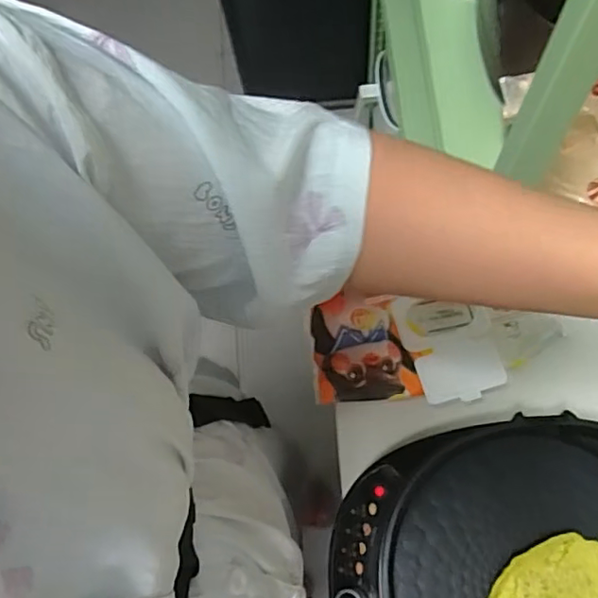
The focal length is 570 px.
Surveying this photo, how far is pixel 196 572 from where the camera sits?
1.073 ft

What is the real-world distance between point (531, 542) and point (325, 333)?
0.28 meters

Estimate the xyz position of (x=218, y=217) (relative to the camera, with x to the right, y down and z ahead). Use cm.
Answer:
(-3.7, -3.7, 27.9)

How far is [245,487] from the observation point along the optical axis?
1.304ft

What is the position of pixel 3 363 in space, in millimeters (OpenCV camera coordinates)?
(-95, 22, 196)

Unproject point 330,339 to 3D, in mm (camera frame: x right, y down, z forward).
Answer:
(34, 43, 593)

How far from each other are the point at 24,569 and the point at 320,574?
1.17 metres

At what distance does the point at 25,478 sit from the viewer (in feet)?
0.66

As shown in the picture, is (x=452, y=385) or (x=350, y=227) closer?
(x=350, y=227)

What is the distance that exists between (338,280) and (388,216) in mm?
45

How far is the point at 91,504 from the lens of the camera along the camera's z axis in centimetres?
21.7

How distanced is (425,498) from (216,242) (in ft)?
1.19

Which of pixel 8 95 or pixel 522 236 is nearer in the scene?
pixel 8 95

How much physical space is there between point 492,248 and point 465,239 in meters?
0.01

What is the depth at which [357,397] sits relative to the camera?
585 mm

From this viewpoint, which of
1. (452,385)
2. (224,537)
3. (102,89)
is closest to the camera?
(102,89)

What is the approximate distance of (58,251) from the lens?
22.6cm

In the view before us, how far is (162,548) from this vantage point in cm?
24.4

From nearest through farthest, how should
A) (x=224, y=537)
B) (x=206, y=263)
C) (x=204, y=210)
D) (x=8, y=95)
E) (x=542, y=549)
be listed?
(x=8, y=95) → (x=204, y=210) → (x=206, y=263) → (x=224, y=537) → (x=542, y=549)

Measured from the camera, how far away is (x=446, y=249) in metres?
0.29

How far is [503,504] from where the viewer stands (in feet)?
1.68

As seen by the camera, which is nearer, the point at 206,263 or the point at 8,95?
the point at 8,95
